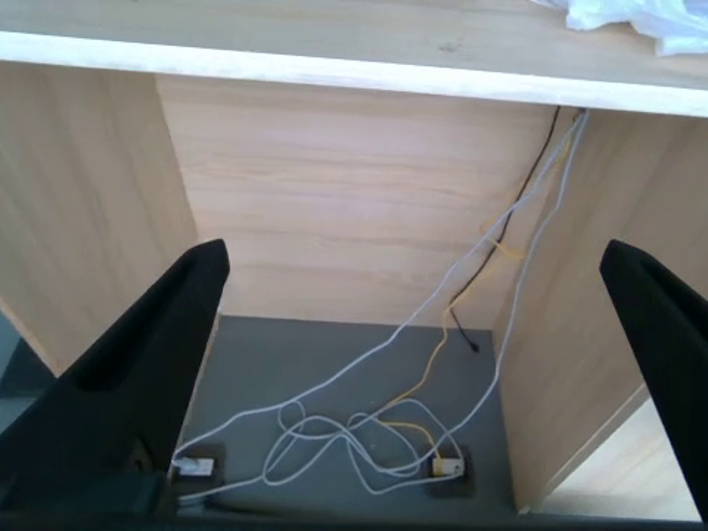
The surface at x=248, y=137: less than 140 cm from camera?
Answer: yep
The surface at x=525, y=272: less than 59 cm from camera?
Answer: nope
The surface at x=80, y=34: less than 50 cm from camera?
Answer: yep
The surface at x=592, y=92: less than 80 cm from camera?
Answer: yep
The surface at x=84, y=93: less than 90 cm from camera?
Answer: yep
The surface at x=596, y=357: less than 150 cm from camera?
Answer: yep
